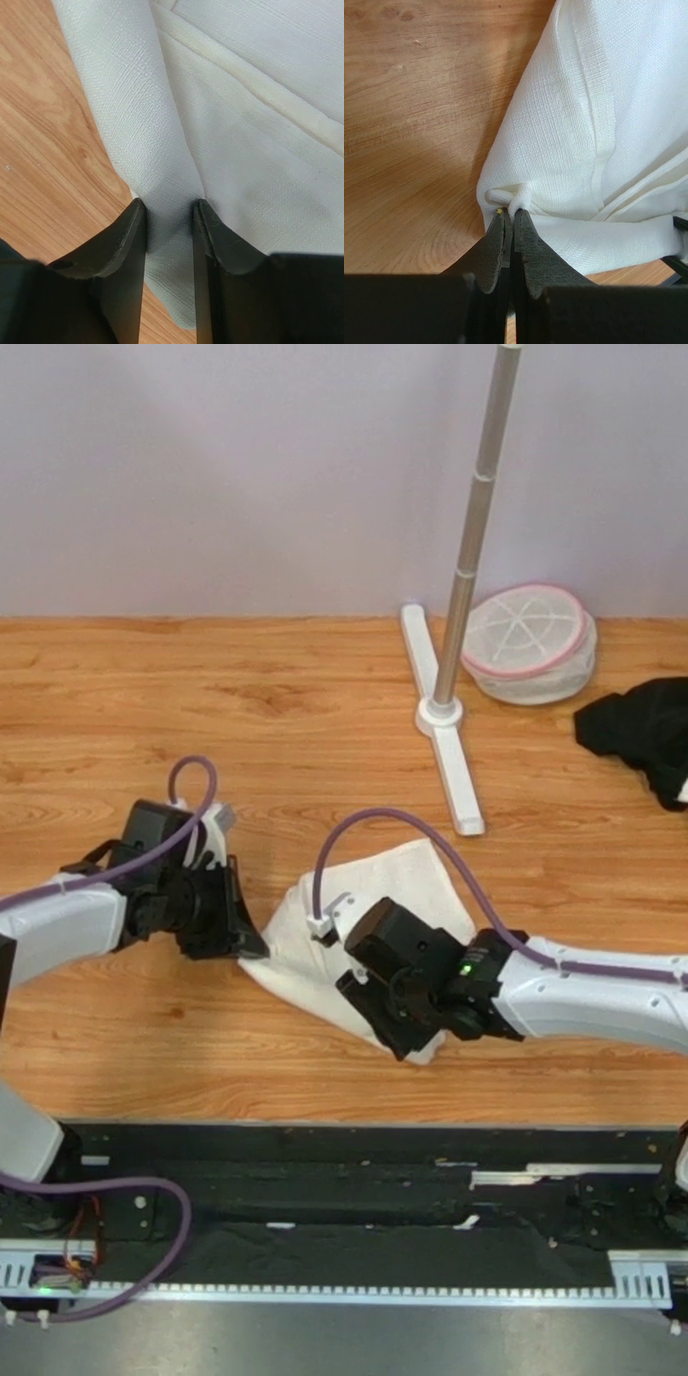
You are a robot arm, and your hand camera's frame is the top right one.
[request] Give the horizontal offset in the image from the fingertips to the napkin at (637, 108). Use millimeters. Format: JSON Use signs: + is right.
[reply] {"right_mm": 73}
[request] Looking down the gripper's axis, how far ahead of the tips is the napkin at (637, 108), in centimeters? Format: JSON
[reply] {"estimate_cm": 7.0}
